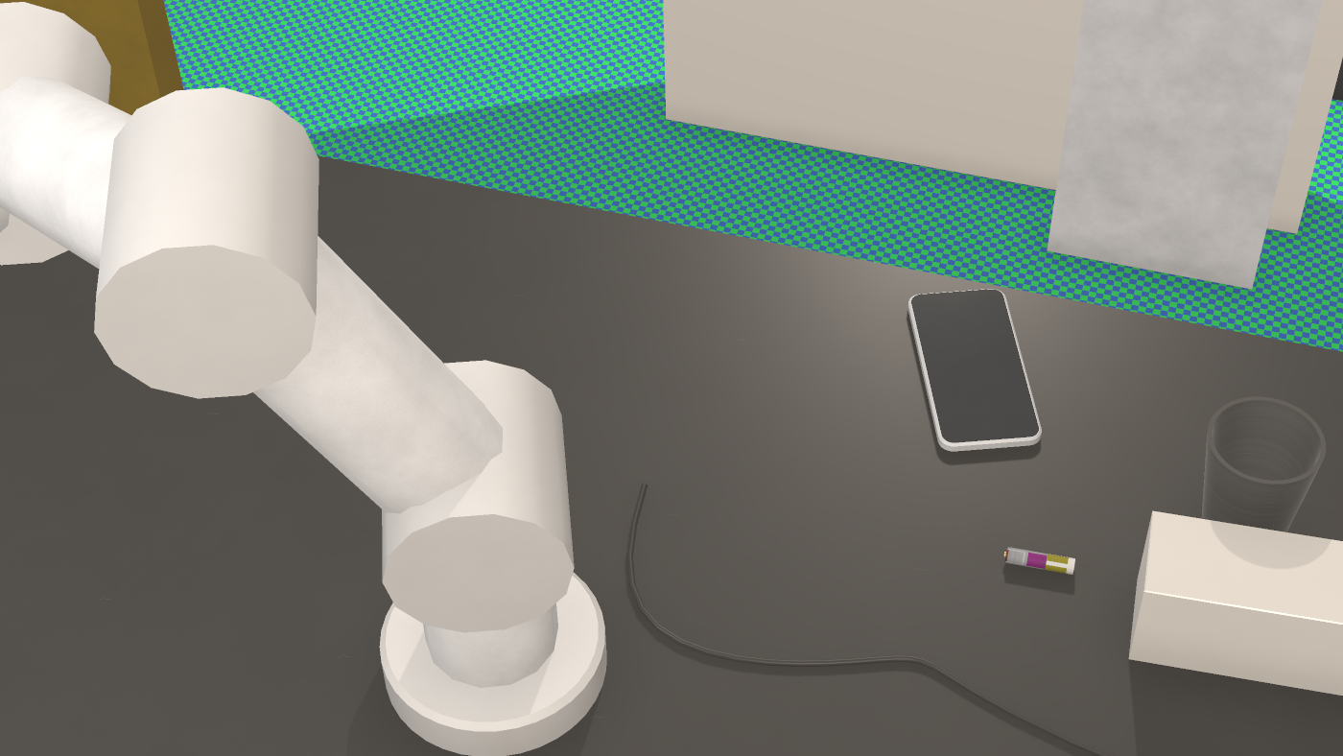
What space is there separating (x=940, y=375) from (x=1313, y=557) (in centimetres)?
30.0

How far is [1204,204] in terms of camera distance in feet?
8.98

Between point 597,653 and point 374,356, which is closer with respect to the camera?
point 374,356

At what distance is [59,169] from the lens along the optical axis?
1167 mm

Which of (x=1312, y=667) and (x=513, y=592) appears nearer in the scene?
(x=513, y=592)

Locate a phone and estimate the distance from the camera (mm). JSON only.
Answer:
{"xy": [974, 370], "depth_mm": 1551}

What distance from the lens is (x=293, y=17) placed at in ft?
10.57

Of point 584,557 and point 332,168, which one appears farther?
point 332,168

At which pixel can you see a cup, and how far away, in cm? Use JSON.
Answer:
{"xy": [1262, 454], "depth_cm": 143.8}

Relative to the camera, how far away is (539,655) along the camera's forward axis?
1.34m

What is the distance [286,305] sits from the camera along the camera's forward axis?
1072mm

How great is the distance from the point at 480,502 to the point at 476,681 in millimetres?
178

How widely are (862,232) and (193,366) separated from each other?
1874mm

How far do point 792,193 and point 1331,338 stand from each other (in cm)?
70.7

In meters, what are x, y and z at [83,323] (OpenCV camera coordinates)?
(-0.421, -0.039, 1.607)

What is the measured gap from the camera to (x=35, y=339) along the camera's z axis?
159.7cm

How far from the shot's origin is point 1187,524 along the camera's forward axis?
1.38 m

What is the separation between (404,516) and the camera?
122.0cm

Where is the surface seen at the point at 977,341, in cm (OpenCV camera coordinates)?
(21.5, -2.6, 157.0)
